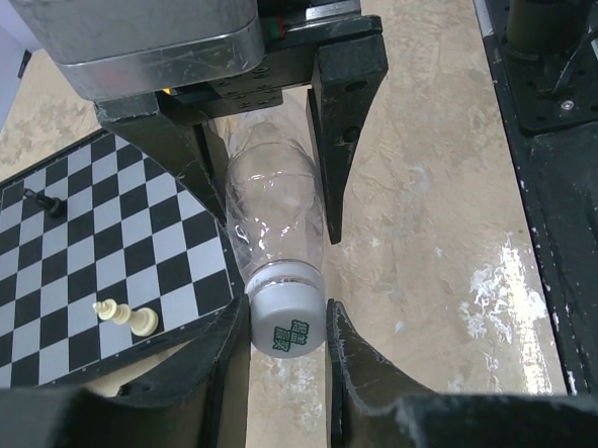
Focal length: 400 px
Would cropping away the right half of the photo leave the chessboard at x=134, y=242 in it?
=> yes
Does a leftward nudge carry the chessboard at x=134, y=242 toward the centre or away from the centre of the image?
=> away from the centre
